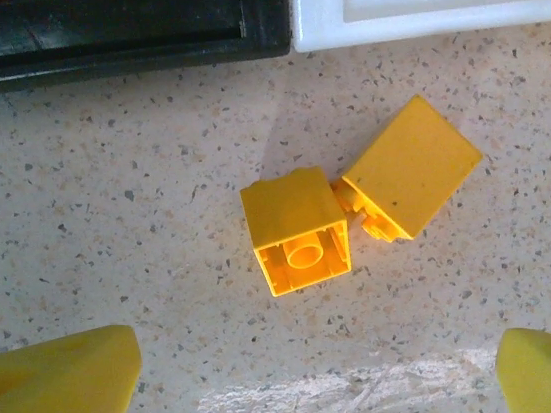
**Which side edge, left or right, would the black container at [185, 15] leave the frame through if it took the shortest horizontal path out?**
left

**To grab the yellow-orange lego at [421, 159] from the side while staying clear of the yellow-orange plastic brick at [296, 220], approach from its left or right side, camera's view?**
right

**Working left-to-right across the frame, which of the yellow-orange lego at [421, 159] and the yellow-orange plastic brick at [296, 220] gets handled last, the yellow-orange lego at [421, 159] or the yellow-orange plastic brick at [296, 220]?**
the yellow-orange lego

